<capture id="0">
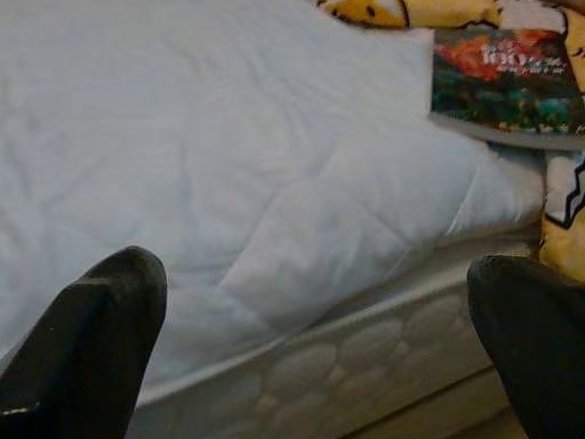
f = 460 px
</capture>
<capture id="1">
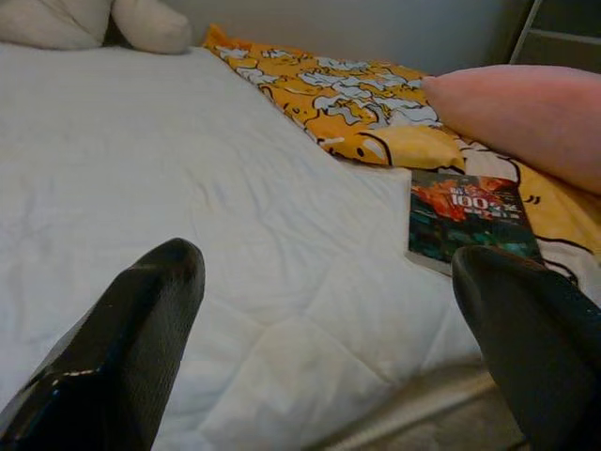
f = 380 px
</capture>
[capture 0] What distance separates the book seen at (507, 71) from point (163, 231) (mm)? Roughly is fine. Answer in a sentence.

The distance is about 403mm.

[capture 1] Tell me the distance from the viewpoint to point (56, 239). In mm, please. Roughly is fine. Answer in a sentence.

It's about 349mm away.

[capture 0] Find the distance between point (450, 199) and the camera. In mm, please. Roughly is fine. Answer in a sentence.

It's roughly 403mm from the lens.

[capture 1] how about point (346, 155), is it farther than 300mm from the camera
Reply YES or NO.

YES

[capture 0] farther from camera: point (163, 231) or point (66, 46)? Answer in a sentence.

Point (66, 46), it's more distant.

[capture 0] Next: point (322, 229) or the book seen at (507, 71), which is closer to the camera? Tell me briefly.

Point (322, 229), by the look of it.

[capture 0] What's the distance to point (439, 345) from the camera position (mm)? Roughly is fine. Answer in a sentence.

The depth is 466mm.

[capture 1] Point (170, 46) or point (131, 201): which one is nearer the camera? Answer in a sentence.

That's point (131, 201).

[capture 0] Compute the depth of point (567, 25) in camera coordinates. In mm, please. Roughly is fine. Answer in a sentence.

I'd say 556mm.

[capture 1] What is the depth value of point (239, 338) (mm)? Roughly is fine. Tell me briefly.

Roughly 299mm.

